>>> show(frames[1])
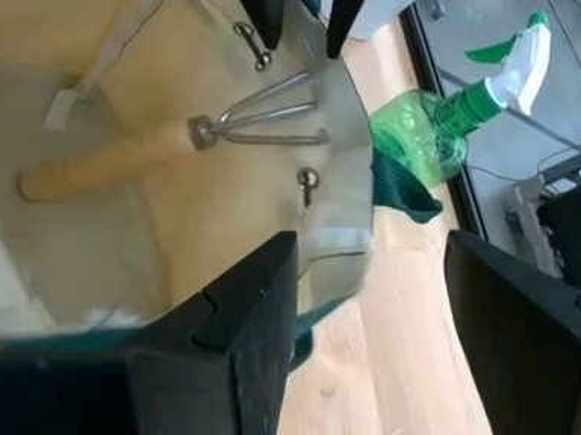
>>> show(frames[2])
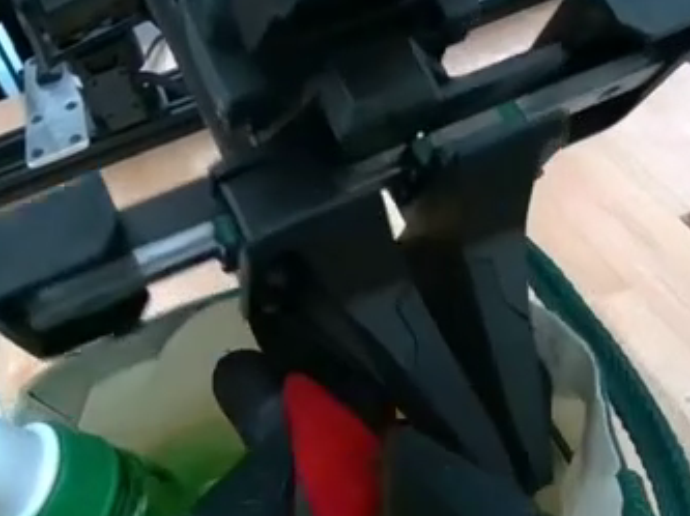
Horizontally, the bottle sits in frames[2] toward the left.
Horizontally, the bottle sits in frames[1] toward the right.
